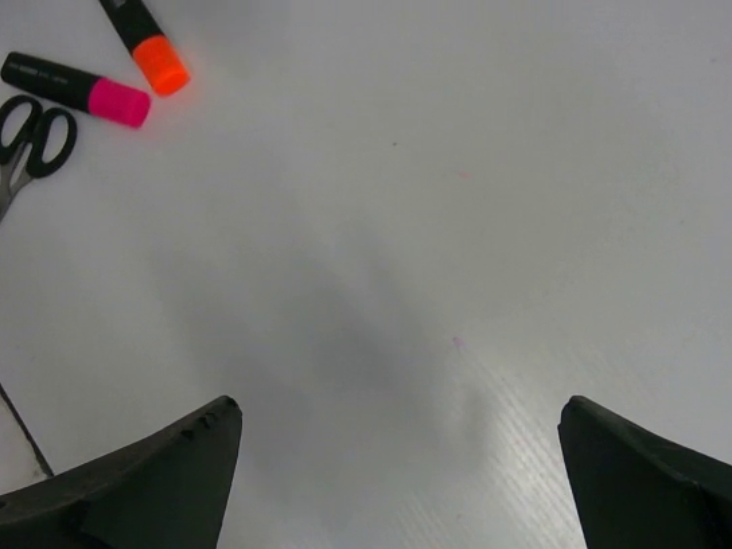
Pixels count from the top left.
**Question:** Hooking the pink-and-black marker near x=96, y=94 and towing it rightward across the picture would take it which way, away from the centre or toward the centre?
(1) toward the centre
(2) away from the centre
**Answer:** 1

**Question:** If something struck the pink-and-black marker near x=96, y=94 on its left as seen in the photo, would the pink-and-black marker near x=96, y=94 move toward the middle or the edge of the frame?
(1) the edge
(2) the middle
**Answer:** 2

